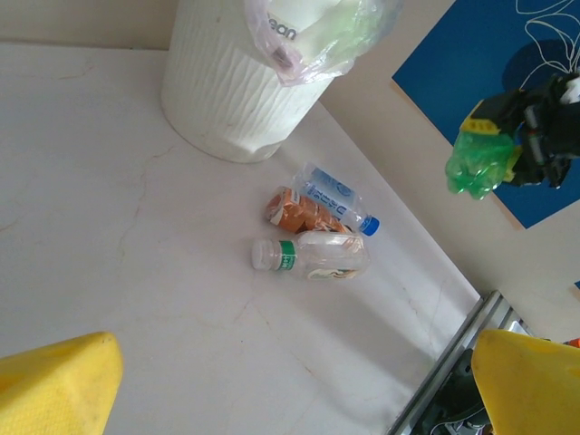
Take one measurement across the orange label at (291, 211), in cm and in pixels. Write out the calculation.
Physical size ≈ 9.8 cm
Opposite edges: (270, 200), (330, 231)
Size in the image = sqrt((330 - 270)^2 + (231 - 200)^2) = 68 px
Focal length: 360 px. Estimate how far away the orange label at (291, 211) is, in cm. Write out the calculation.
Distance from the camera = focal length * physical size / size in the image = 360 * 9.8 / 68 = 51.9 cm
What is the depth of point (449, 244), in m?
0.792
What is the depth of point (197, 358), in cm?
37.7
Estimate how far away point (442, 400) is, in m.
0.495
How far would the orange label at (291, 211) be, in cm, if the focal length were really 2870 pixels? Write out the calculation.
Distance from the camera = focal length * physical size / size in the image = 2870 * 9.8 / 68 = 413.6 cm
